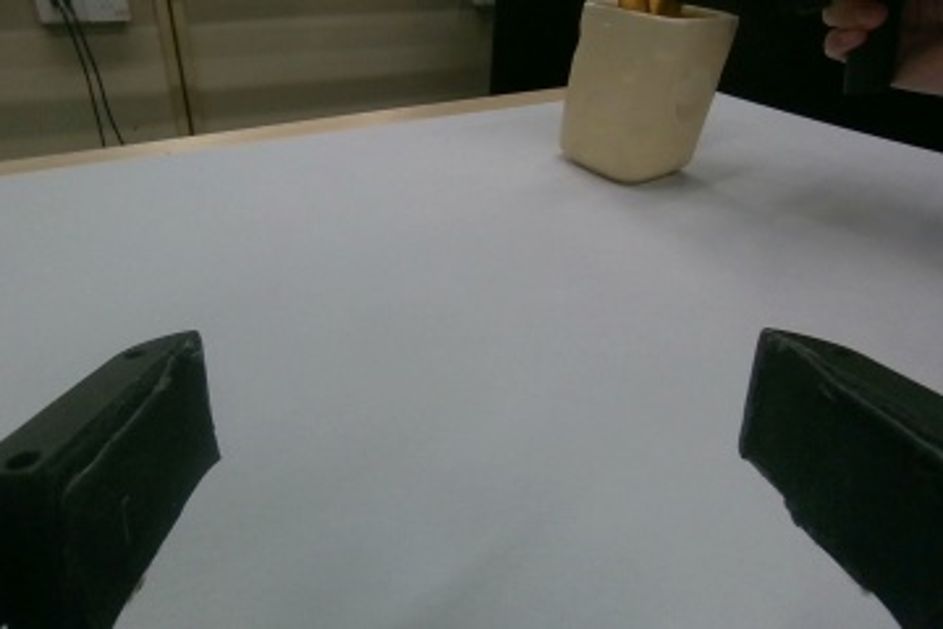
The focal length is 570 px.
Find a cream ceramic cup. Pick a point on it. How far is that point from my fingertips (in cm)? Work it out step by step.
Where the fingertips would meet: pixel (468, 352), depth ≈ 11.4 cm
Cream ceramic cup: pixel (648, 58), depth ≈ 35.7 cm
Forward = object depth - fingertip depth = 35.7 - 11.4 = 24.3 cm
Right of the fingertips ≈ 13.5 cm
Down from the fingertips ≈ -16.9 cm
Total distance = √(forward² + right² + down²) = √(24.3² + 13.5² + (-16.9)²) = 32.5 cm
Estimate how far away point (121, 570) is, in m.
0.07
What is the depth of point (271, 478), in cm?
18.8
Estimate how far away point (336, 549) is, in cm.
16.9
